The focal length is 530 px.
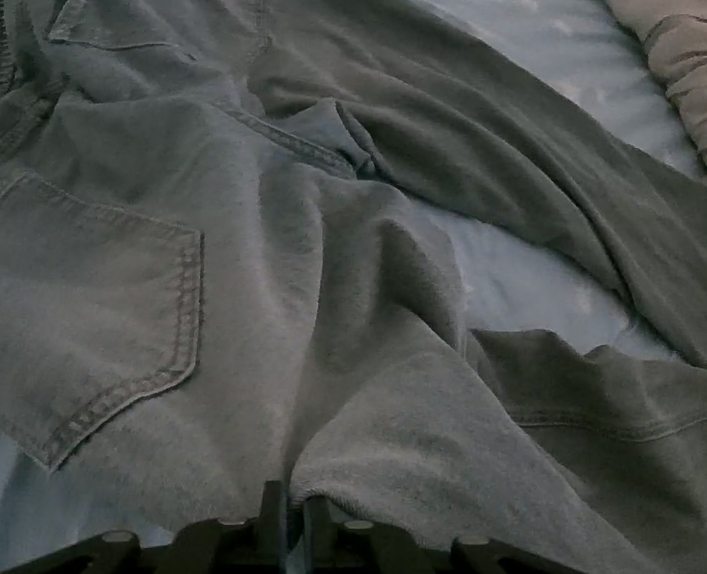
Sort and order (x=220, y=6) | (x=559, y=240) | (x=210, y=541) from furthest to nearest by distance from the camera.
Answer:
(x=559, y=240) > (x=220, y=6) > (x=210, y=541)

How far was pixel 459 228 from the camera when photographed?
0.391 metres

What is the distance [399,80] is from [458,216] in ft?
0.396

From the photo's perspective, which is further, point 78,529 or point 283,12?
point 283,12

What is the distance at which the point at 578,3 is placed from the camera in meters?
0.622

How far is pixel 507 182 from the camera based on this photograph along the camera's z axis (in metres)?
0.387

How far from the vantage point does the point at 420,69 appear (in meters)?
0.411

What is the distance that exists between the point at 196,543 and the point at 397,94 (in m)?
0.363

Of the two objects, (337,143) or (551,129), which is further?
(551,129)

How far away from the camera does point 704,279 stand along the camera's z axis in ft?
1.488

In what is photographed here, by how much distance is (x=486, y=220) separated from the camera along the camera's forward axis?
1.319 ft

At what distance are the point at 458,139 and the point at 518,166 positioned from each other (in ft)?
0.162

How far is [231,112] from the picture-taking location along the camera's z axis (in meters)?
0.288

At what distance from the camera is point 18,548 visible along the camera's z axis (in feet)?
0.718

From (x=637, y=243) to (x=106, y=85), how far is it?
17.46 inches

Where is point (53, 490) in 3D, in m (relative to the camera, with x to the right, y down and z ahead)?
(-0.166, 0.108, 0.238)

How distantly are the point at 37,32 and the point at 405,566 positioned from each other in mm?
358

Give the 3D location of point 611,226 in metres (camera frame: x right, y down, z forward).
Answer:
(0.227, -0.061, 0.419)

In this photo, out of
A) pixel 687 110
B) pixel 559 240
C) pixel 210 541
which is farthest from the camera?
pixel 687 110

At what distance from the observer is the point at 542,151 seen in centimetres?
39.8

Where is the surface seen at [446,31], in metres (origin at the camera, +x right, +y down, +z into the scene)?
(0.085, -0.227, 0.417)

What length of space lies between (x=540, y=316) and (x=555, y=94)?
21.5 centimetres

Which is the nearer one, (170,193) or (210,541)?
(210,541)
